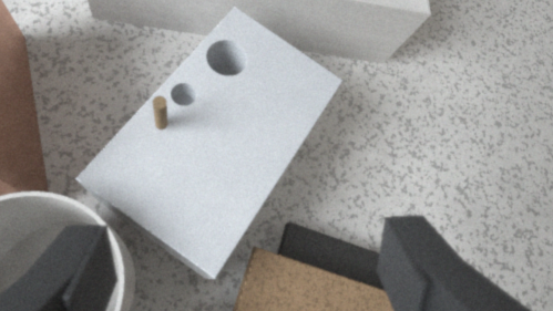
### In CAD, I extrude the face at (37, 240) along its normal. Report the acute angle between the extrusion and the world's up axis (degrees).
0 degrees

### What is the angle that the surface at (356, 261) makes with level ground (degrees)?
0 degrees

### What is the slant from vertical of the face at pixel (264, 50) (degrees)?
90 degrees

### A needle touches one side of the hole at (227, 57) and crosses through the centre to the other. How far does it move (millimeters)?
24 millimeters

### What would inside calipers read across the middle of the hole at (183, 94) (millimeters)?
14 millimeters

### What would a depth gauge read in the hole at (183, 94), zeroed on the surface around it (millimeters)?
14 millimeters

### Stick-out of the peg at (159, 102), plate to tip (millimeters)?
28 millimeters

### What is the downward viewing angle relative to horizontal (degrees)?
68 degrees

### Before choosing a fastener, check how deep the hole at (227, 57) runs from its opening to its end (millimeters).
30 millimeters

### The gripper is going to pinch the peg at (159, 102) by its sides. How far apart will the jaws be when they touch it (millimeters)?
6 millimeters

